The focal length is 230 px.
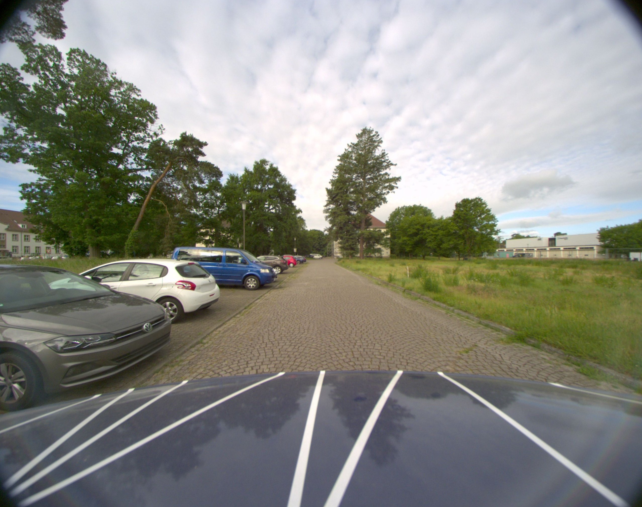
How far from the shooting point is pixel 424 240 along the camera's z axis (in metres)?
58.3

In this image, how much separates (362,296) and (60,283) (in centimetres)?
827

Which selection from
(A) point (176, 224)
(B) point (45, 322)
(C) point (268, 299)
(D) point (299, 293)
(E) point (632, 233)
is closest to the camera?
(B) point (45, 322)

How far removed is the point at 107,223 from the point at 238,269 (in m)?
31.2

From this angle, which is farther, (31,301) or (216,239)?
(216,239)

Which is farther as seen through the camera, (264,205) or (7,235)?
(7,235)

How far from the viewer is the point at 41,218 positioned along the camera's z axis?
143 feet

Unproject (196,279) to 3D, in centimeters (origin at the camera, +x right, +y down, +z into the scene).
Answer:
(-348, 72, 645)

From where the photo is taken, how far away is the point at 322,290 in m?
11.4

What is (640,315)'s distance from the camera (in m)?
6.36

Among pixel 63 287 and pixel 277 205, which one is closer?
pixel 63 287

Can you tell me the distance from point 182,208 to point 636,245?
135 metres

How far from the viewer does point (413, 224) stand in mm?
54502

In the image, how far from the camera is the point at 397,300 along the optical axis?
8950 mm

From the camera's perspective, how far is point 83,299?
369cm

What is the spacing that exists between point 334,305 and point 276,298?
8.23 feet

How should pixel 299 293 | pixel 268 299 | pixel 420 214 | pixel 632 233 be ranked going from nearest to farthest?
pixel 268 299 < pixel 299 293 < pixel 420 214 < pixel 632 233

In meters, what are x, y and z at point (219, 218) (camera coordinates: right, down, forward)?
(-19.34, -6.58, 44.16)

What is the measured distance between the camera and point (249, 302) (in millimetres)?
8424

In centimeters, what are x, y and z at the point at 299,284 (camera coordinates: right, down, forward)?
(-123, 182, 1357)

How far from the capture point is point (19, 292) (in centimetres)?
365

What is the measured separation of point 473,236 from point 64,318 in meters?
47.0

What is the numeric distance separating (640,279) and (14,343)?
22163 millimetres
